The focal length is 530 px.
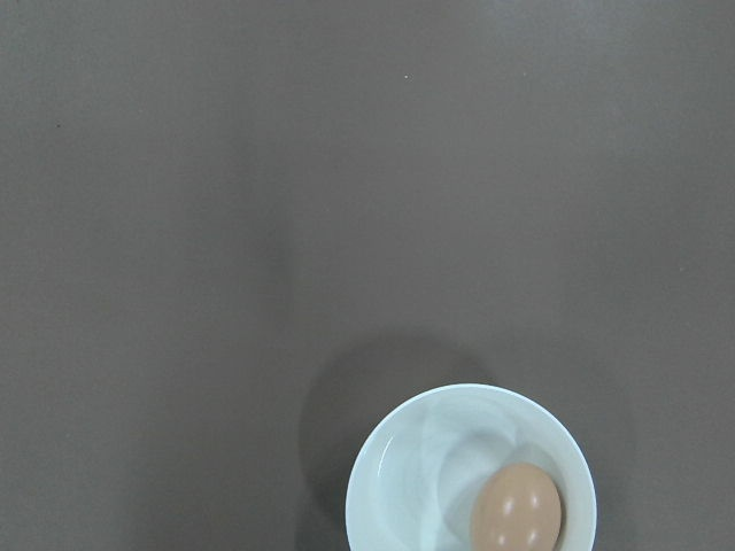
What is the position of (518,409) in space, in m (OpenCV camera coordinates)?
(0.080, 0.069, 0.283)

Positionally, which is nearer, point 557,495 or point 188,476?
point 557,495

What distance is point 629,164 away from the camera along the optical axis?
12.42 inches

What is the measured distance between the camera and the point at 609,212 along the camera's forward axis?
31.3 centimetres

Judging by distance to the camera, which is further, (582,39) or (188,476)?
(582,39)

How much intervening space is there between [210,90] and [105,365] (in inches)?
6.62

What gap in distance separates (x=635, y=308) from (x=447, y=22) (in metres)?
0.202

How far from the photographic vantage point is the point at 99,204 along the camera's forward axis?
30.4 centimetres

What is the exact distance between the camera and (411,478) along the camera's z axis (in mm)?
295

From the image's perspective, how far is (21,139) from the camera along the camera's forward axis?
0.305 m

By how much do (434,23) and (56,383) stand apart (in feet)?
0.984

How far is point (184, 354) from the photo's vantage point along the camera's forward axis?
0.983 feet

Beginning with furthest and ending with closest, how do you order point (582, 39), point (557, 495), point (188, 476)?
point (582, 39) > point (188, 476) > point (557, 495)

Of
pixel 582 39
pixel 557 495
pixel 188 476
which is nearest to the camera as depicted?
pixel 557 495

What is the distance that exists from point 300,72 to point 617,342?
0.794 ft

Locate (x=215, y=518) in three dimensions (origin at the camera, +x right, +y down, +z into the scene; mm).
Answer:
(-84, 132, 294)

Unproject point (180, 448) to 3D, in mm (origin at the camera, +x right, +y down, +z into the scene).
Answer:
(-104, 94, 296)

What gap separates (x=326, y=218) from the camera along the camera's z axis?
1.010 feet

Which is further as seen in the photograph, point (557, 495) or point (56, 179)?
point (56, 179)

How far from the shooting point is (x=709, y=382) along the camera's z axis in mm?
308

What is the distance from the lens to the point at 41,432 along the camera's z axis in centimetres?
29.4

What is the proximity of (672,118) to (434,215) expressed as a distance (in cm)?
15.5

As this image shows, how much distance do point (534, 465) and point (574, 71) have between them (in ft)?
0.752
